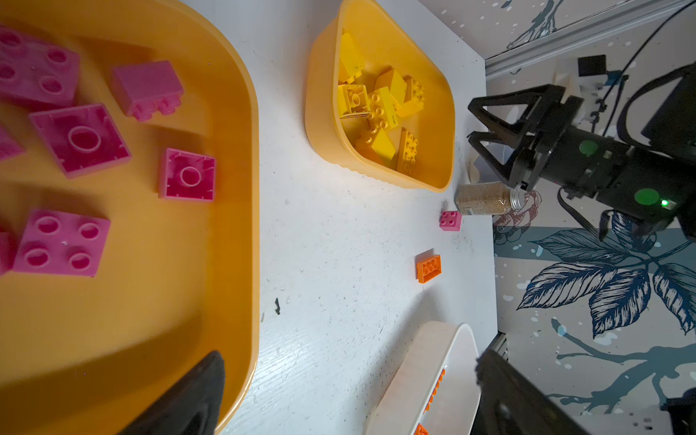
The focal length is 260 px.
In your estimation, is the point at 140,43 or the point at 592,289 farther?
the point at 592,289

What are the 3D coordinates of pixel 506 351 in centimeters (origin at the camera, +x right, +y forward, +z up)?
(46.4, 77.0, -36.6)

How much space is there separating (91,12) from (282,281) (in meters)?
0.220

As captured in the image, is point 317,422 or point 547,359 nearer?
point 317,422

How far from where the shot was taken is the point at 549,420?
0.211ft

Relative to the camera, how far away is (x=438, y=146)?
0.411 metres

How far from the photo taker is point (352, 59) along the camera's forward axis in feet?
0.948

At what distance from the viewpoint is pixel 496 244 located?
77.5 cm

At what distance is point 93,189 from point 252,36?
0.584ft

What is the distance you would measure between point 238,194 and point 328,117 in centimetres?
10.5

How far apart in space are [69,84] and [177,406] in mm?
178

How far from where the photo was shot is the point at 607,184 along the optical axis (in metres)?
0.253

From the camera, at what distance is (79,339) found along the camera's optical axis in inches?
6.48

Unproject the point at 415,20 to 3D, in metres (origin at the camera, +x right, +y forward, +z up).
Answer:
(0.118, 0.451, 0.323)

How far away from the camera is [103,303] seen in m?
0.172

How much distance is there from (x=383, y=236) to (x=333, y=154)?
0.155 m

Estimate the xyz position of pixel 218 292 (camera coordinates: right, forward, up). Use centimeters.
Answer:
(-10.1, 20.6, -5.4)

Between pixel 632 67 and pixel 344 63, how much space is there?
2.220 feet

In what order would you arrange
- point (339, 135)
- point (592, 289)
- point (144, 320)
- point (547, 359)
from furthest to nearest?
point (547, 359) → point (592, 289) → point (339, 135) → point (144, 320)

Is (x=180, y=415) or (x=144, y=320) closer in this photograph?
(x=180, y=415)

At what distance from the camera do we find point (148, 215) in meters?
0.188

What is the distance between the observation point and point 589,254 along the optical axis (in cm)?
62.2

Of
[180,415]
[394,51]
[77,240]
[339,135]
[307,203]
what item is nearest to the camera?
[180,415]
